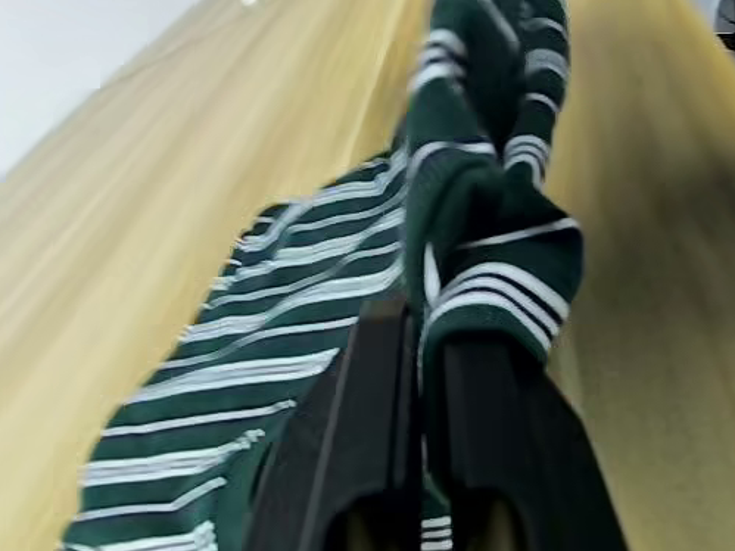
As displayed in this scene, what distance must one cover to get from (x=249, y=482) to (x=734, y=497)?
15.5cm

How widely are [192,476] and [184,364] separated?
6.3cm

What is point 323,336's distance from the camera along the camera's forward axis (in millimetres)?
208

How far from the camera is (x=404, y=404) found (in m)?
0.059

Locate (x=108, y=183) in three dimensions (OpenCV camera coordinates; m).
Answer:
(-0.286, -0.102, 0.515)

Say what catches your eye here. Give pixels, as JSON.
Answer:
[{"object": "white wall", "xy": [28, 31]}]

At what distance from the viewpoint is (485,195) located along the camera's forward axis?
74 millimetres

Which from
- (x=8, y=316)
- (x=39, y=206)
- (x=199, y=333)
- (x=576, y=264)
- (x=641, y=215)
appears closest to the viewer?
(x=576, y=264)

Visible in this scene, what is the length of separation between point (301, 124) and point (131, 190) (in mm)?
198

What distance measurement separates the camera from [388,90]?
371 mm

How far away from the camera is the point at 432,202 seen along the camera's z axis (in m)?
0.076

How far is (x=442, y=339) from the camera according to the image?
65 mm

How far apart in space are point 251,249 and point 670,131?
0.239m

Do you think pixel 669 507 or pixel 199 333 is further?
pixel 199 333

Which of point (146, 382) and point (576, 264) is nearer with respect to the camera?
point (576, 264)

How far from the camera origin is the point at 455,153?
7.9cm

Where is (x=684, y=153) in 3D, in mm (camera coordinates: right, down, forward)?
(146, -56, 198)

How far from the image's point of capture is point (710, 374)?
0.135 meters
